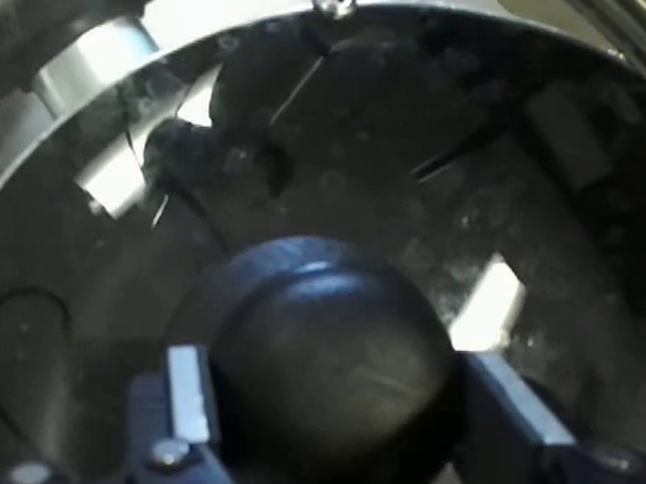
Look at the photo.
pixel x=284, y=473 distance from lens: 5.9 in.
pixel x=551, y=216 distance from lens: 9.1 in.
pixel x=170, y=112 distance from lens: 8.6 in.
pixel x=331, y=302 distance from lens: 6.3 in.
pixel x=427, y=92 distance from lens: 9.0 in.
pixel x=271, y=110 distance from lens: 8.7 in.
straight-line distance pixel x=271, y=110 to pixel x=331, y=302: 3.0 in.
